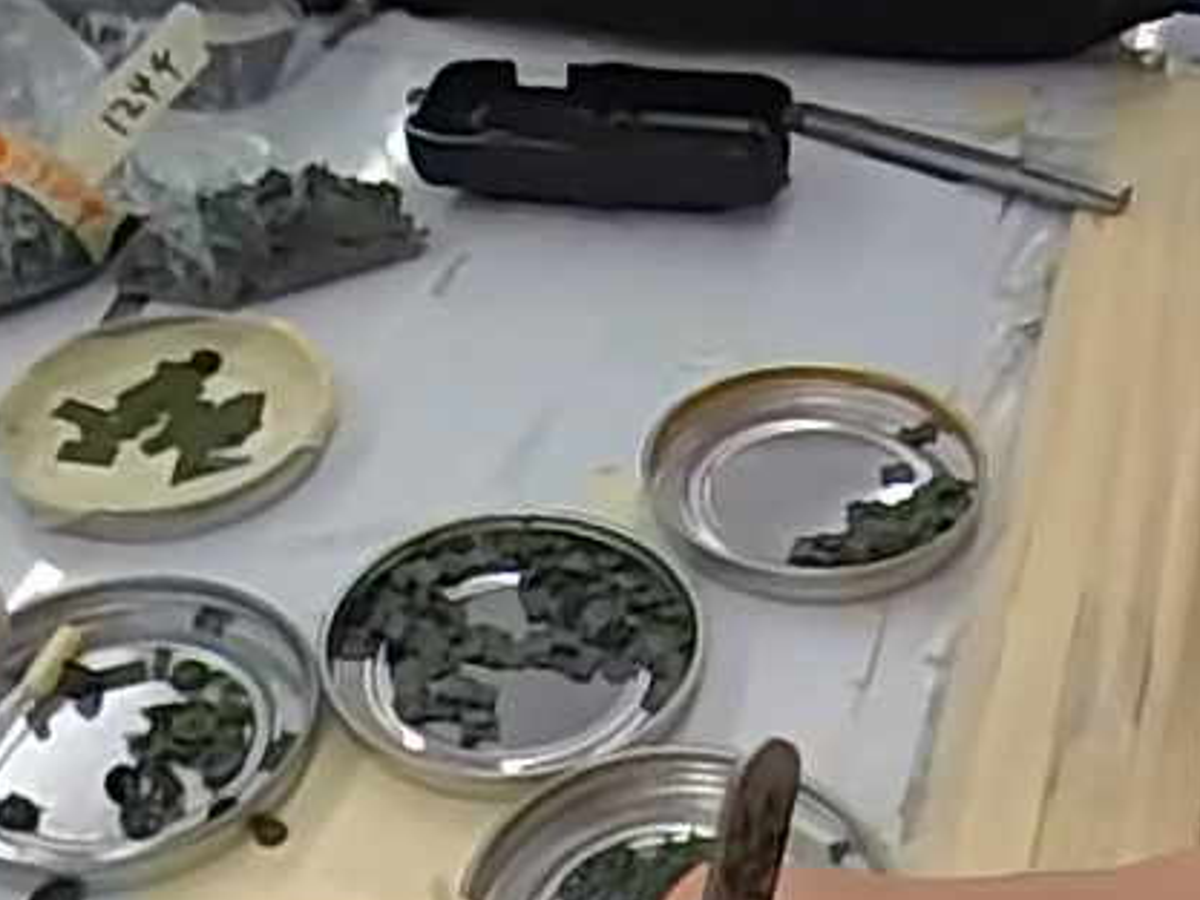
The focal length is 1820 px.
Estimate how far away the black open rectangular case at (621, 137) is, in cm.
54.5
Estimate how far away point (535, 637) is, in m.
0.387
